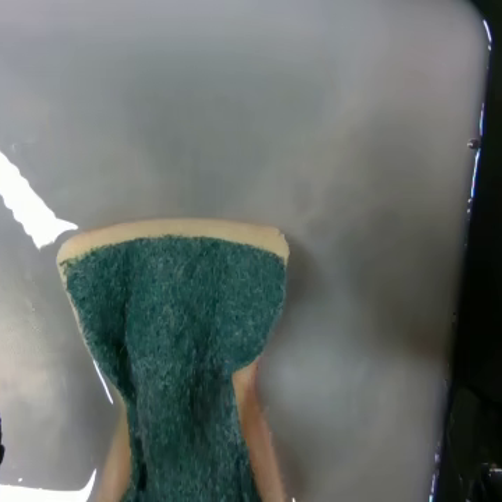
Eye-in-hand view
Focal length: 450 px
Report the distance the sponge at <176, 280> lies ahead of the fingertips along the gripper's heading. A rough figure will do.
Looking down the gripper's axis, the fingertips are behind the sponge at <176, 280> by 2 cm.
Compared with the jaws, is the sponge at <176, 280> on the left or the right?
With the gripper as reference, the sponge at <176, 280> sits to the left.
